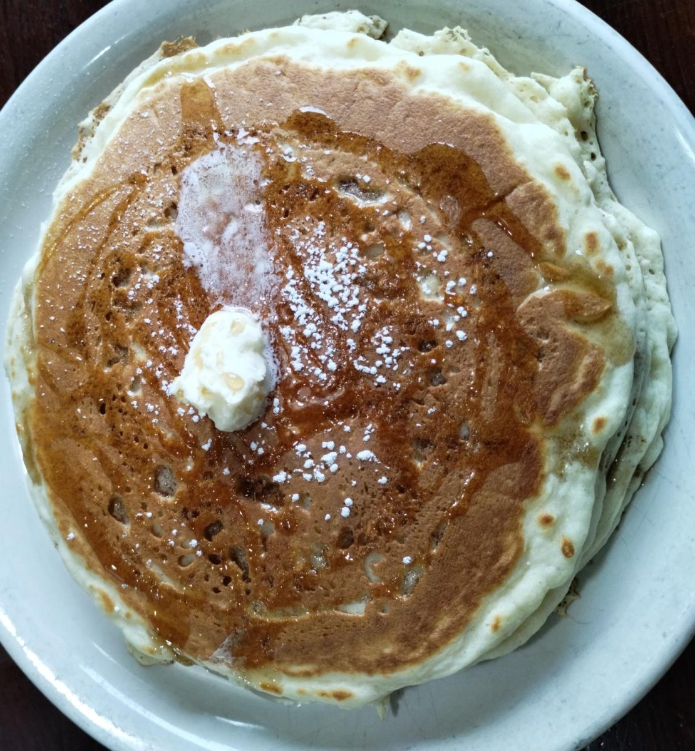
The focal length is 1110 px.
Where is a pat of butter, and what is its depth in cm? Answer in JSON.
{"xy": [226, 369], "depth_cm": 33.8}
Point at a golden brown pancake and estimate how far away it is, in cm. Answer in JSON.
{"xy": [362, 368], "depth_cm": 34.3}
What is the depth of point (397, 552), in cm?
34.6
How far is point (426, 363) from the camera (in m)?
0.340
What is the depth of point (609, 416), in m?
0.333
